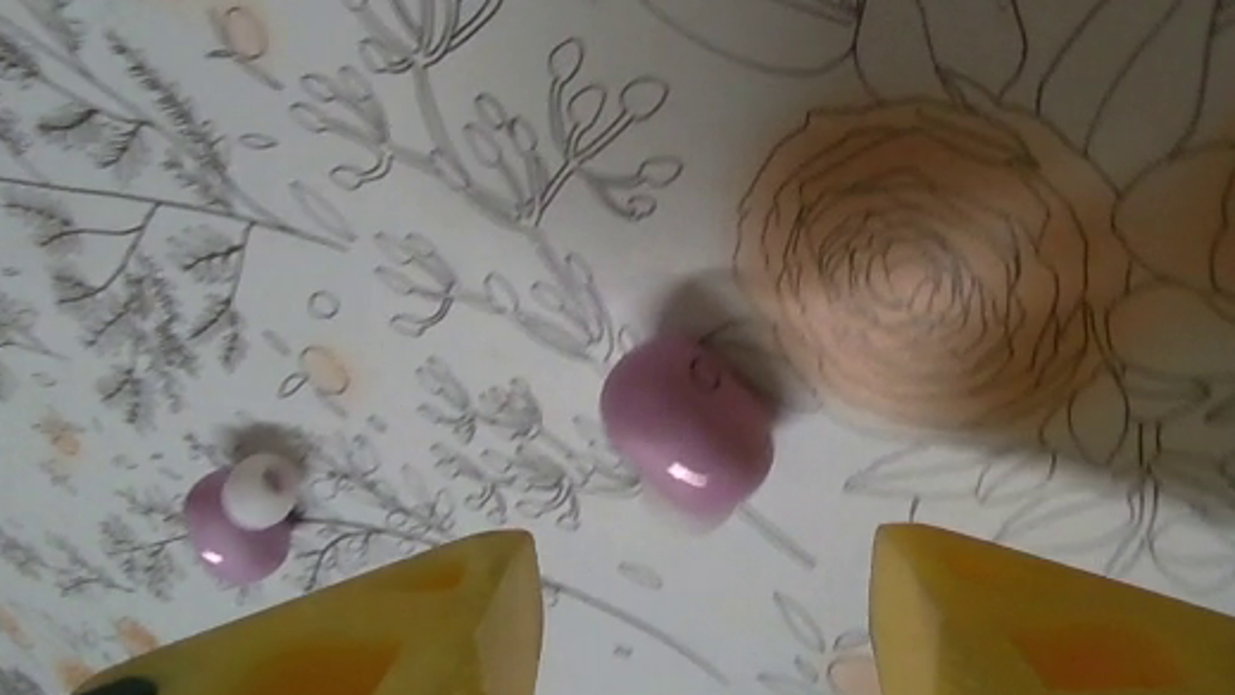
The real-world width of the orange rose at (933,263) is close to 4.0 cm.
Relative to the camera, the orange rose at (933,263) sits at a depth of 9.4 cm.
